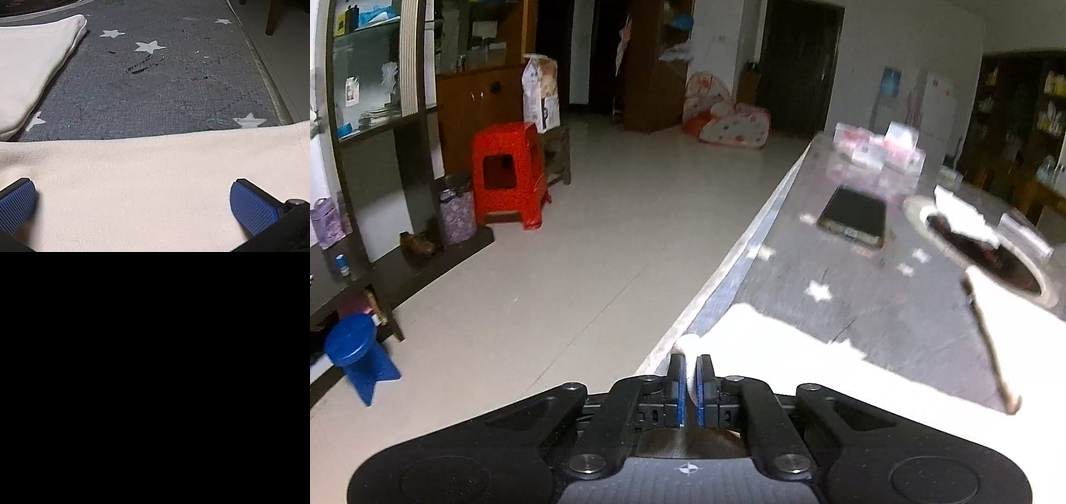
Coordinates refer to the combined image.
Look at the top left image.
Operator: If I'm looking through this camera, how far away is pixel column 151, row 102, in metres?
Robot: Looks like 0.225 metres.
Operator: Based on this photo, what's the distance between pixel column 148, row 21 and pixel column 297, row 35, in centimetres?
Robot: roughly 221.7 centimetres
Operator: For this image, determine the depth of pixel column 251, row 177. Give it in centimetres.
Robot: Its depth is about 16.4 centimetres.
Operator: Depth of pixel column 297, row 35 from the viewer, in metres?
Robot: Pixel column 297, row 35 sits about 2.150 metres away.
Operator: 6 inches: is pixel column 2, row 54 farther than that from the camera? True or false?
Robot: true
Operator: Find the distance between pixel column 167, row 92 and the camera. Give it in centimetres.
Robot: Roughly 23.6 centimetres.
